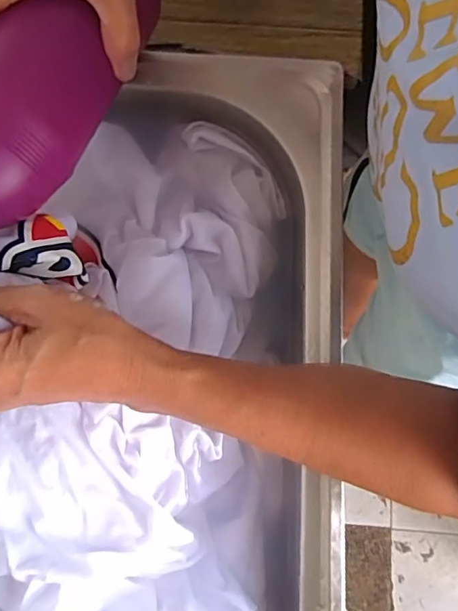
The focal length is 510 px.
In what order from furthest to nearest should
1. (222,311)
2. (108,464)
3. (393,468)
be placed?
(222,311), (108,464), (393,468)

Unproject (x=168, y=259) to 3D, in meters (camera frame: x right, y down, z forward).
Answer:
(-0.044, -0.032, 0.365)

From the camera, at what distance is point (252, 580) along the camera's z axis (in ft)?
1.164

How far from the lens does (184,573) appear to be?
13.91 inches

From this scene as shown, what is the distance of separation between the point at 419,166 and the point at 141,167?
0.241m

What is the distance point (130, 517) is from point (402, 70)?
0.306 m

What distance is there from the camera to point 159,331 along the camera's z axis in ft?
1.172

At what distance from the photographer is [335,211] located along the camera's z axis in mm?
384

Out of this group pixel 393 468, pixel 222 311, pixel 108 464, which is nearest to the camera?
pixel 393 468

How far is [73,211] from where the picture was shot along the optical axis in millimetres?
406

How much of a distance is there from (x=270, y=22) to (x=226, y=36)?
0.039m

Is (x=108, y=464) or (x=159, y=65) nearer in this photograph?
(x=108, y=464)

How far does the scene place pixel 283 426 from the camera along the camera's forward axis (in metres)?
0.287

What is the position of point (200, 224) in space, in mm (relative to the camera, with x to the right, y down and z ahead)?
(-23, -61, 388)

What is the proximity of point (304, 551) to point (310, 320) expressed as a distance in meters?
0.152

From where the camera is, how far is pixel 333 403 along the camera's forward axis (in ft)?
0.980

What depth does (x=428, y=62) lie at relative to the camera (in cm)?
21.3

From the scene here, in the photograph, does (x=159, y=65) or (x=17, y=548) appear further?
(x=159, y=65)

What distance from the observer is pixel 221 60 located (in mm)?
404

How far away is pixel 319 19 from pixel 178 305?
26.5cm

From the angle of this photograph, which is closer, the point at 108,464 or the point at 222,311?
the point at 108,464

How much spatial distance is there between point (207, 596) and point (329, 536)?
0.313 ft

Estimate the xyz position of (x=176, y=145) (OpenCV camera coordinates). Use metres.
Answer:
(-0.045, -0.133, 0.428)
